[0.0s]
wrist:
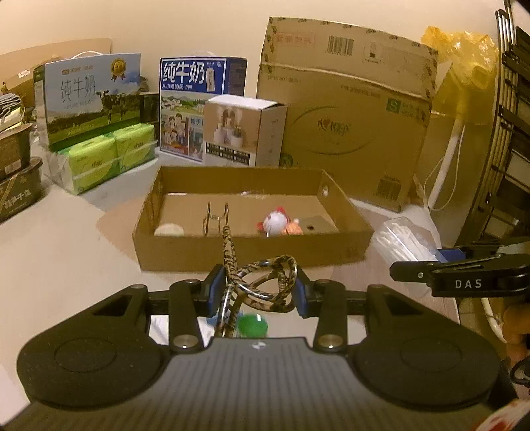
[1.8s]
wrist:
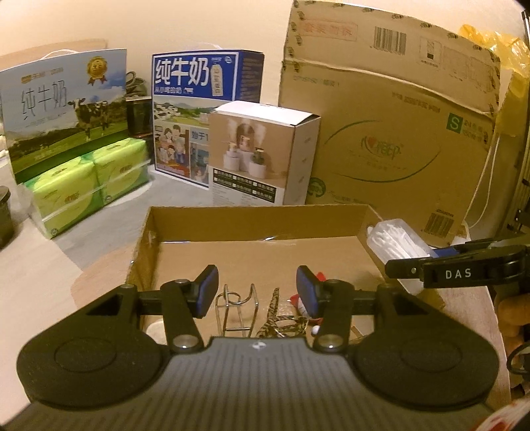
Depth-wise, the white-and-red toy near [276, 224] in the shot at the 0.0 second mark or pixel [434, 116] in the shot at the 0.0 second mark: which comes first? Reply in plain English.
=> The white-and-red toy near [276, 224] in the shot at the 0.0 second mark is the nearer one.
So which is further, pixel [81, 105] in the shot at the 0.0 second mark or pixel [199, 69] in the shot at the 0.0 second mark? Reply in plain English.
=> Pixel [199, 69] in the shot at the 0.0 second mark is further.
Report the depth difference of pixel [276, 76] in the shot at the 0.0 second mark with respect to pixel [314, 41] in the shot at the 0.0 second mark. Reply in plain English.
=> 7 centimeters farther.
